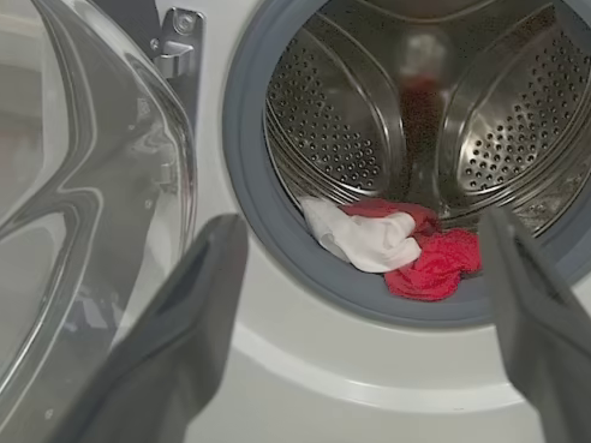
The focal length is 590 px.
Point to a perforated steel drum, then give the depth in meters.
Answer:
(441, 93), 0.765 meters

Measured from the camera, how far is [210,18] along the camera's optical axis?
41.9 cm

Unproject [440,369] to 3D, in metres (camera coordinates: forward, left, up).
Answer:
(0.529, -0.133, -0.135)

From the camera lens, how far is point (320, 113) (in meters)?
0.823

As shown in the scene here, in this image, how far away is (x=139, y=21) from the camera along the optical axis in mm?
354

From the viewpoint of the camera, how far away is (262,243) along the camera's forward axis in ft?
1.609

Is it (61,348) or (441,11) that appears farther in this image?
(441,11)

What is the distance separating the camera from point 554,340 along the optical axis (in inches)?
2.60

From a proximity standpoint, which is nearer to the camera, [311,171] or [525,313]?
[525,313]

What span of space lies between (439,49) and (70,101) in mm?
559

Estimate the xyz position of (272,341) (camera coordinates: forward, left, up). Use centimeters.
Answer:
(54.0, 1.8, -10.7)

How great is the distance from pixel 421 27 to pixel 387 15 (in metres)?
0.047

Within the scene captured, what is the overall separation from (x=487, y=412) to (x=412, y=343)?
0.092 m

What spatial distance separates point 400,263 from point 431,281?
3.7 cm

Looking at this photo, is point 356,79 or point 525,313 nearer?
point 525,313

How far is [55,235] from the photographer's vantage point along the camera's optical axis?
32.9cm

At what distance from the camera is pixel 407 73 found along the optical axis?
0.765m

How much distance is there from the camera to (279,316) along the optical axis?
1.736 feet
